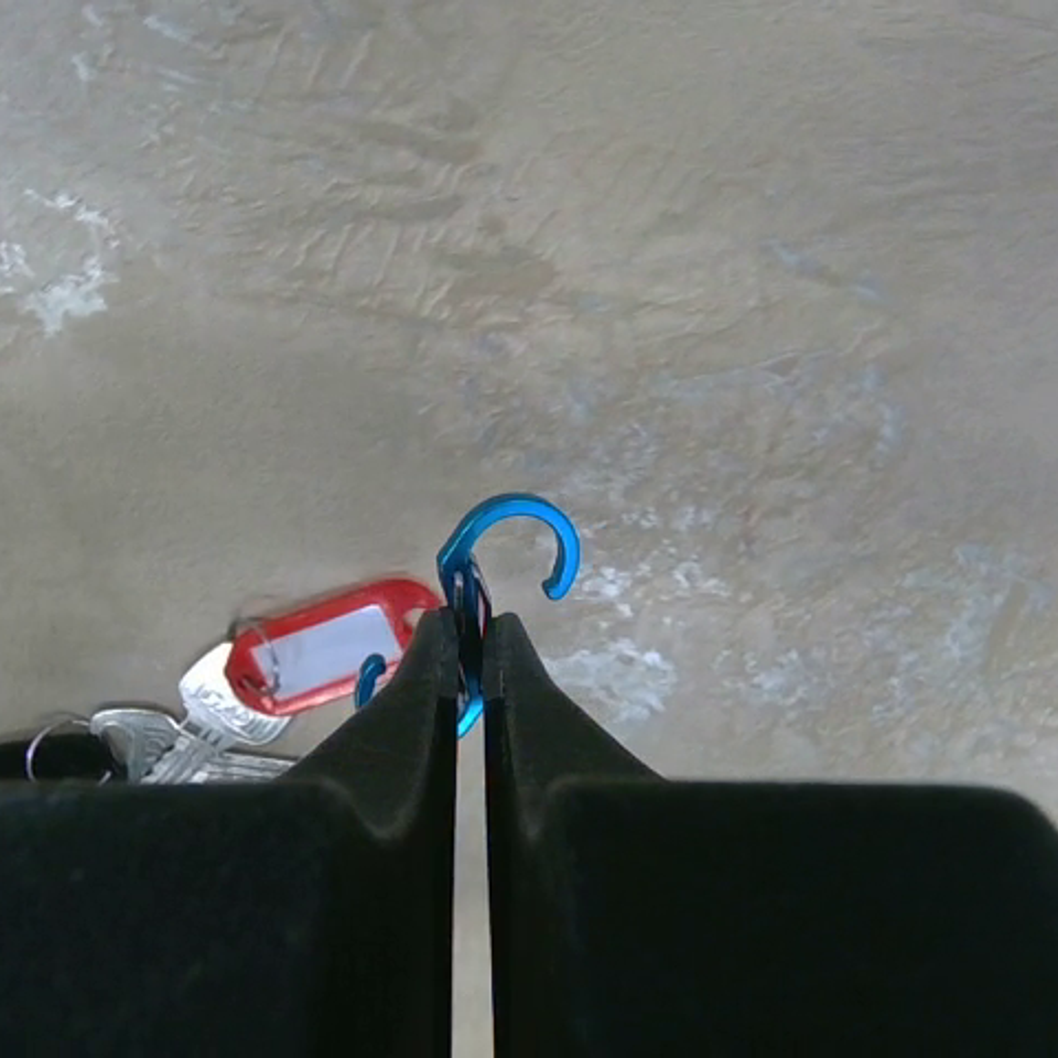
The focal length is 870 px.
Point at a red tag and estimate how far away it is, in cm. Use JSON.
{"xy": [296, 660], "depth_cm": 18.7}
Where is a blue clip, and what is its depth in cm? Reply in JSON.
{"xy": [457, 567], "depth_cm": 14.4}
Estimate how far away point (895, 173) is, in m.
0.160
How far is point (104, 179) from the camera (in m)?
0.154
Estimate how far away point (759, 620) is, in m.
0.191
